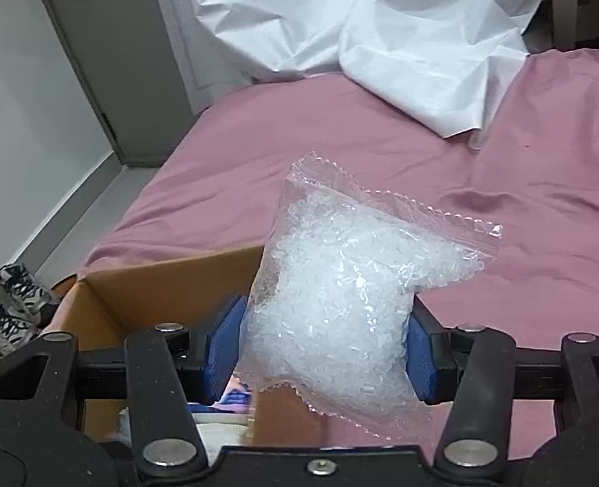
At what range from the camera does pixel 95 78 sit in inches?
59.79

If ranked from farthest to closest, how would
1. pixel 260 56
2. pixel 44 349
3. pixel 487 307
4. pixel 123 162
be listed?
pixel 123 162 > pixel 260 56 > pixel 487 307 > pixel 44 349

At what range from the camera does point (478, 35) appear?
2.068ft

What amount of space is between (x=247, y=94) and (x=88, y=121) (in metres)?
1.13

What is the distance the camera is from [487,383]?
0.250ft

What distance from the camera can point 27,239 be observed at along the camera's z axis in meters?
1.41

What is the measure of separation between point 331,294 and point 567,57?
1.705 feet

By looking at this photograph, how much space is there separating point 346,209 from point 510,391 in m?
0.08

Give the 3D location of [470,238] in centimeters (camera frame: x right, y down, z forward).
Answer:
(4.4, -0.1, 12.8)

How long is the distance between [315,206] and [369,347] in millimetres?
44

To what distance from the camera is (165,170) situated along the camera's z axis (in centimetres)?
61.3

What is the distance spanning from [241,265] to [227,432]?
10.3 cm

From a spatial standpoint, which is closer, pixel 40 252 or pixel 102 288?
pixel 102 288

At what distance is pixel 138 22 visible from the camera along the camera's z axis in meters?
1.31

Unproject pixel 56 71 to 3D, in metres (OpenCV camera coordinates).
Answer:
(-0.787, -0.526, 1.447)

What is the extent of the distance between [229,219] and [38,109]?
1.23m

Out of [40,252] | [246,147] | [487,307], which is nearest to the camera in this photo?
[487,307]

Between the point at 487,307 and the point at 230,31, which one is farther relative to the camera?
the point at 230,31

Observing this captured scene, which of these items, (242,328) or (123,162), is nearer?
(242,328)

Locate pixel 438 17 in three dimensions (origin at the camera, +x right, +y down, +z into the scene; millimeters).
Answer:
(196, -315, 656)

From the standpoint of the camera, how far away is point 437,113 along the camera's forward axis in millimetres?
487

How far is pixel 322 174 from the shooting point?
0.495ft

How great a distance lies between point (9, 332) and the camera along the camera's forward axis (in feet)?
3.57
